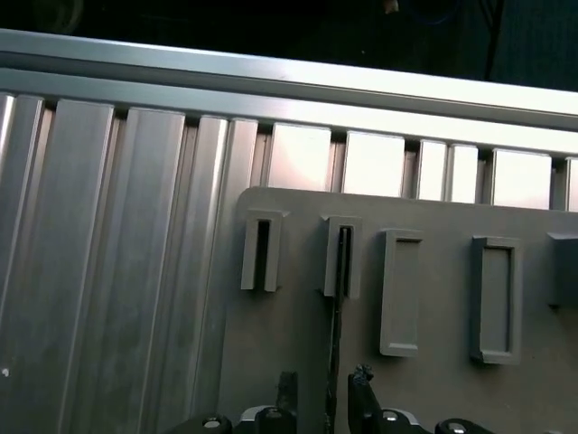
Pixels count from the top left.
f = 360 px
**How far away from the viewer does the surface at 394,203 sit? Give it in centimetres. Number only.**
18.1

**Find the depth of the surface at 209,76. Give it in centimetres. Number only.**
19.0

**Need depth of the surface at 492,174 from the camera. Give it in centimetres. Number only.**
19.0

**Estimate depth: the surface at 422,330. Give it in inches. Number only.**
7.0

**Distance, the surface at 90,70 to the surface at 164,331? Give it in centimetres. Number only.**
14.3

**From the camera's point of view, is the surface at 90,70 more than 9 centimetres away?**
yes

